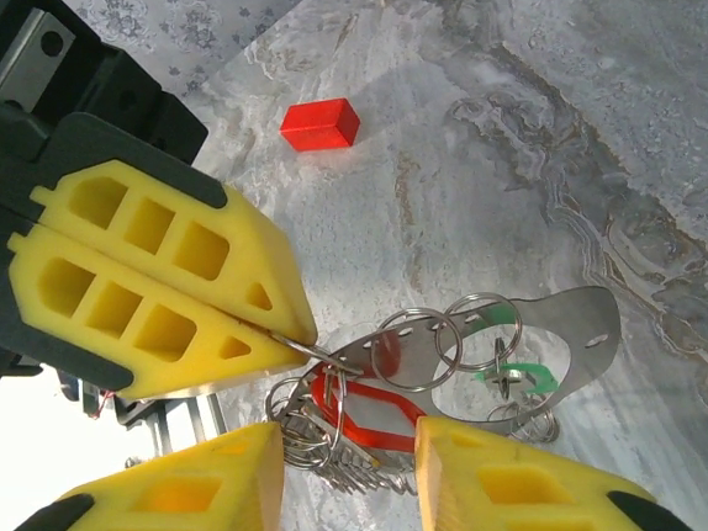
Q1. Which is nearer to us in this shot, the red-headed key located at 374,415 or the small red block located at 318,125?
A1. red-headed key

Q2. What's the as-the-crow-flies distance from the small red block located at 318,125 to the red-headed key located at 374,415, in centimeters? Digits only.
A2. 32

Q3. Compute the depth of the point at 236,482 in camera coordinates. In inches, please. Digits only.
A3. 3

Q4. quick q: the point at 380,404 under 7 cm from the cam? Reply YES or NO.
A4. NO.

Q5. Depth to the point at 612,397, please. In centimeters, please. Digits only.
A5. 24

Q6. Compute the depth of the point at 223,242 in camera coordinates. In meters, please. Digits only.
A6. 0.11

